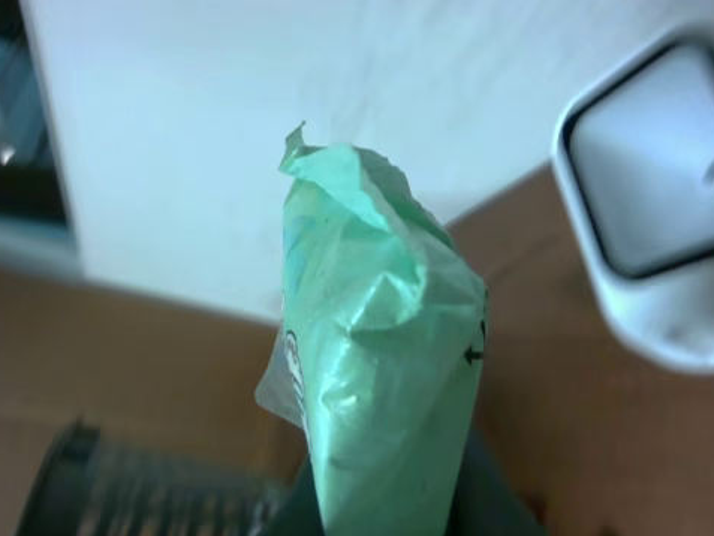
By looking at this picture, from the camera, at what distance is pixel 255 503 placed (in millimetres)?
485

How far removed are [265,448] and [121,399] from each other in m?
0.244

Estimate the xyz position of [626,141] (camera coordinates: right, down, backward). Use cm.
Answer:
(10.9, -5.1, -18.9)

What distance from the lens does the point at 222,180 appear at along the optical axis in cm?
47.0

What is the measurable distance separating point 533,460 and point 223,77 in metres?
0.322

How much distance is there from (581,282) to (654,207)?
12.3cm

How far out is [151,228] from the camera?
614mm

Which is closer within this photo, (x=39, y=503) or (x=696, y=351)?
(x=696, y=351)

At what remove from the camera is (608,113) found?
195mm

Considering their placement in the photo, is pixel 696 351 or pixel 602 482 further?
pixel 602 482

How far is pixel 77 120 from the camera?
0.415 m

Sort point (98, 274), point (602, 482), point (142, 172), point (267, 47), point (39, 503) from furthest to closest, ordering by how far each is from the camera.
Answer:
point (98, 274) > point (142, 172) > point (39, 503) > point (267, 47) > point (602, 482)

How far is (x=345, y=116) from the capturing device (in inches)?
13.81

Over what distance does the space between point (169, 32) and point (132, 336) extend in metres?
0.645

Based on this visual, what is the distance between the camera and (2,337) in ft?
2.536

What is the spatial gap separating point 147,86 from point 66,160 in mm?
189

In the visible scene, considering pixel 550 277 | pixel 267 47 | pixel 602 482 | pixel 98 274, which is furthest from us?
pixel 98 274

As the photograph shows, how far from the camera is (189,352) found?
2.807ft

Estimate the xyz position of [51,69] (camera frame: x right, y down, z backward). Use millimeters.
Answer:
(-219, -143, -358)

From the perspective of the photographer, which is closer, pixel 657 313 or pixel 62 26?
pixel 657 313

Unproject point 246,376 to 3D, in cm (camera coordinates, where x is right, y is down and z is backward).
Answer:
(-19.4, 19.2, -87.2)

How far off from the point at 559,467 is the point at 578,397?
0.139 feet

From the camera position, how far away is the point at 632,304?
0.613 ft
